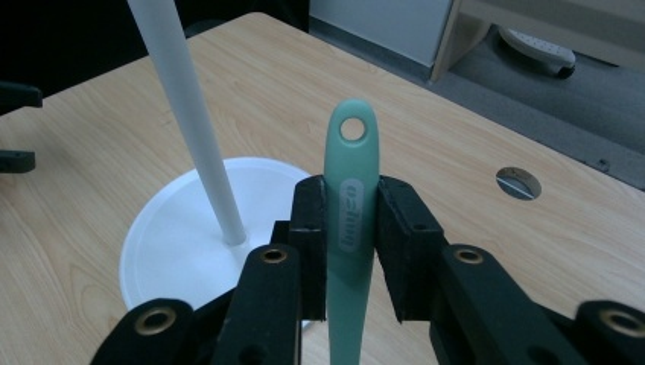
<question>How far away does the surface at (487, 38) sit from the point where this was shot, in m?</question>
<answer>1.764 meters</answer>
<question>Find the depth of the utensil seen at (350, 228). I need it in m.</question>
<answer>0.105 meters</answer>
<question>Need depth of the surface at (69, 318) from the camera. I need it in m.</question>
<answer>0.271 meters</answer>
<question>How much more remote from the camera is the surface at (633, 174) than the surface at (642, 195), in m?</question>
<answer>0.806 meters</answer>
